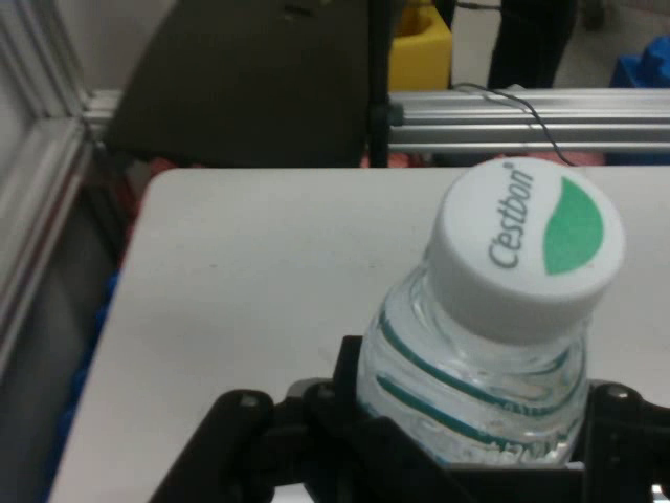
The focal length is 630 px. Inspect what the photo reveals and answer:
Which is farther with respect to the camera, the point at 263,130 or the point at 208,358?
the point at 263,130

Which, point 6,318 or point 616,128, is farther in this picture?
point 616,128

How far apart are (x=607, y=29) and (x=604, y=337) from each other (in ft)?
5.996

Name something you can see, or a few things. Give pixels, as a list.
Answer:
- bottle [492,356]

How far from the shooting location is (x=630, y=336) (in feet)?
1.641

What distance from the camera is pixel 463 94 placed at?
2.462ft

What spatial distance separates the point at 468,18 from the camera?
6.555 feet

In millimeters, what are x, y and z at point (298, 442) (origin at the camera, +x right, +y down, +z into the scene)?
(-7, 38, 126)

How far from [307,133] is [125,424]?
0.391 m

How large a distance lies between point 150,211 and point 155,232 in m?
0.029

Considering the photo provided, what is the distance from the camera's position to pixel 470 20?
1.993 meters

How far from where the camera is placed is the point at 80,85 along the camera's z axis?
0.753 m

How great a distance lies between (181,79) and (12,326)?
0.388 m

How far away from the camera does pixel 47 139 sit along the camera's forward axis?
69.6cm

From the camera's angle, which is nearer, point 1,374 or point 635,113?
point 1,374

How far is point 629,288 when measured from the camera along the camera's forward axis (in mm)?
531

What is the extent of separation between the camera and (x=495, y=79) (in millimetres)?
1166

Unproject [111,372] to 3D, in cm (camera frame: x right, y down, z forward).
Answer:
(-17.3, 9.4, 49.2)
